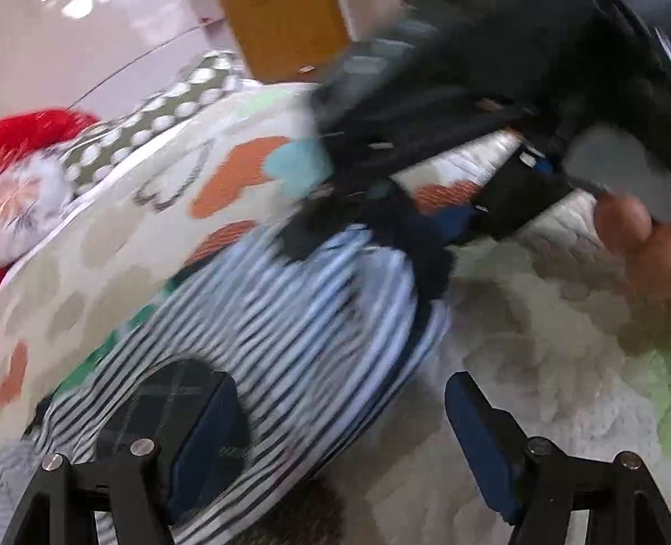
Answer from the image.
- lens-to-surface at (227,125) distance: 0.425m
- the surface at (138,111) camera distance: 0.525m
- farther of the surface at (62,408) and the surface at (327,424): the surface at (62,408)
- depth diff the surface at (69,402) - the surface at (253,535): 0.048m
- camera range to the surface at (178,39): 1.498m
- estimated 3D distance, the surface at (138,111) to the surface at (178,39): 1.529m
